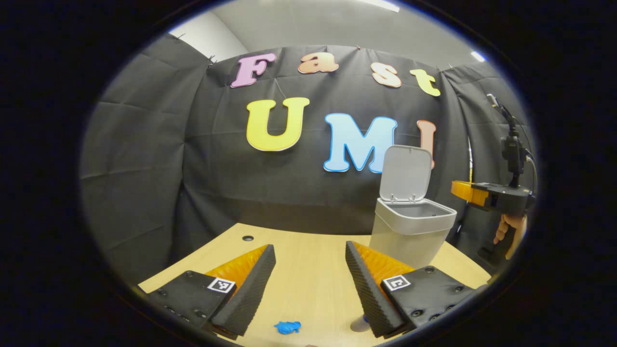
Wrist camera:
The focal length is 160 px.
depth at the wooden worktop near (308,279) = 26.8 centimetres
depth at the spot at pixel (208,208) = 59.6 centimetres
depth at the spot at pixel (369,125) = 45.8 centimetres
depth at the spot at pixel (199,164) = 58.4 centimetres
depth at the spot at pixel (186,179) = 60.3 centimetres
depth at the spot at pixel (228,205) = 57.2 centimetres
